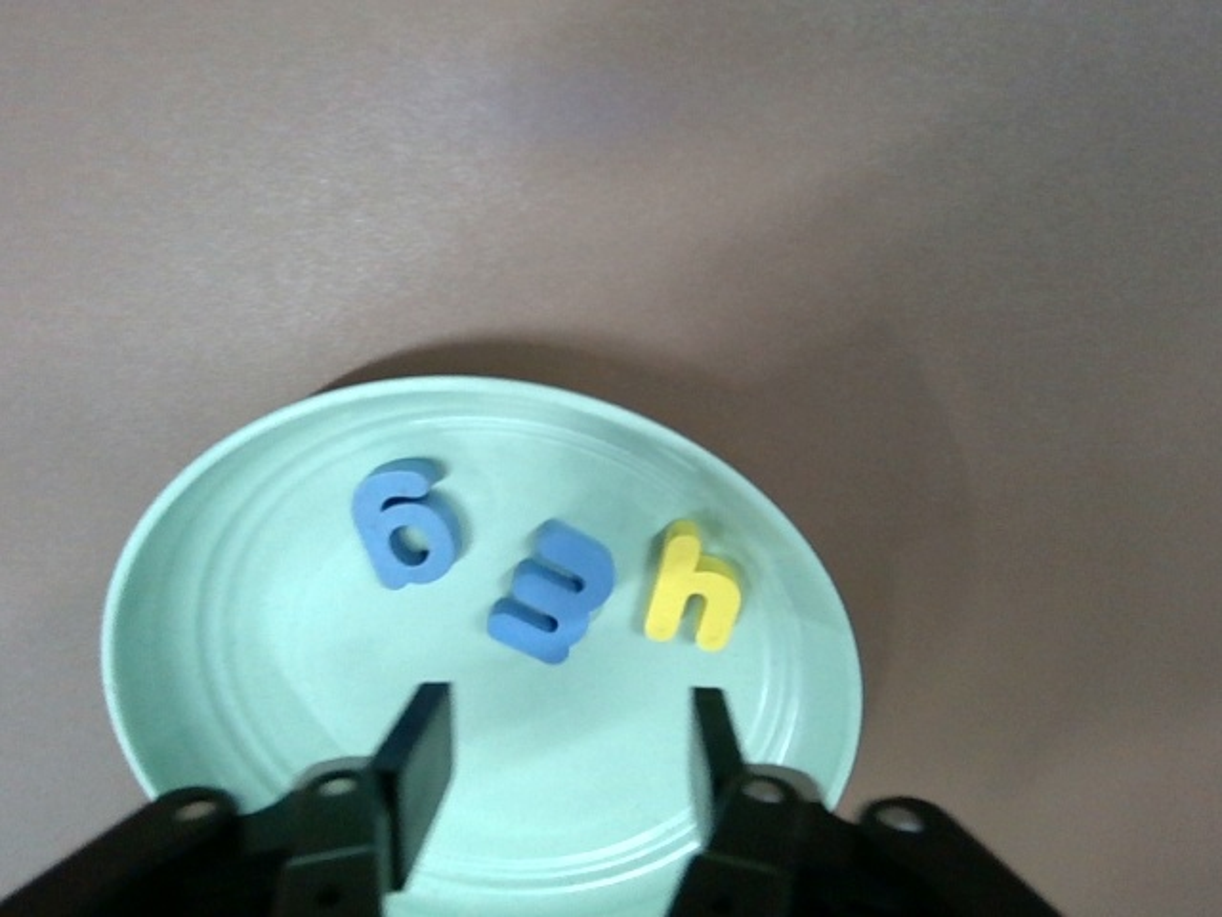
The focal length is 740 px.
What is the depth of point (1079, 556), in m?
0.204
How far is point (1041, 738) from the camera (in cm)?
22.9
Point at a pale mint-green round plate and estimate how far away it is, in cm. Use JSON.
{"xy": [260, 658], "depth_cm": 21.6}
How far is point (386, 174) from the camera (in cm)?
16.8
